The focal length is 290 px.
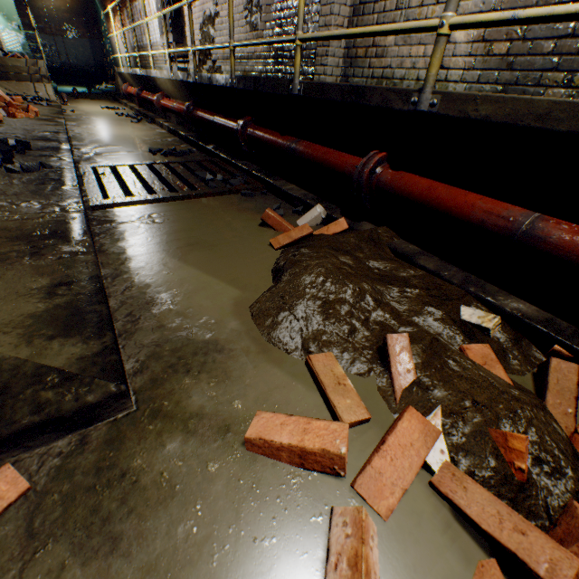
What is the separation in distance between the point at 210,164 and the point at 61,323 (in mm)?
3200

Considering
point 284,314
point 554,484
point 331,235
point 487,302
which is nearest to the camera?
point 554,484

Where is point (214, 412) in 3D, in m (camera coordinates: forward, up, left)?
(1.02, -0.43, 0.26)

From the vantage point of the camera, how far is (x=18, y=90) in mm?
7266

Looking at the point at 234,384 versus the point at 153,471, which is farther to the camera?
the point at 234,384

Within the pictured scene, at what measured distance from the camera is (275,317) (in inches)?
53.7

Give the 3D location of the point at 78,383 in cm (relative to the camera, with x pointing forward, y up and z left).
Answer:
(93, -30, 68)

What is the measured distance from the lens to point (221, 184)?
311cm

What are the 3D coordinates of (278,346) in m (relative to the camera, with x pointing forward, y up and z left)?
(1.29, -0.25, 0.05)

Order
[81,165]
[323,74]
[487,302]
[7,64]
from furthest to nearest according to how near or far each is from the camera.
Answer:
[7,64] > [323,74] > [81,165] > [487,302]

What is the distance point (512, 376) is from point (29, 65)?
12225 mm

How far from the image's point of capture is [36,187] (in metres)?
2.31

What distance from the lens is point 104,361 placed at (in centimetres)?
101

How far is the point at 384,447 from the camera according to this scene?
2.92ft

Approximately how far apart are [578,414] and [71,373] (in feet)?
6.09

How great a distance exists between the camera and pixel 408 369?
3.72 feet

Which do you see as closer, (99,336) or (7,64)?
(99,336)

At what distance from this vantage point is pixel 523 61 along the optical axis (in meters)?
2.23

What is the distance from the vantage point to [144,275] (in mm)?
1672

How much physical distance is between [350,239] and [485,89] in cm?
192

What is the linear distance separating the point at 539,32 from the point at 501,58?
0.25 m

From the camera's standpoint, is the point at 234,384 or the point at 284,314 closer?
the point at 234,384

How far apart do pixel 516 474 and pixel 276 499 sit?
0.70m
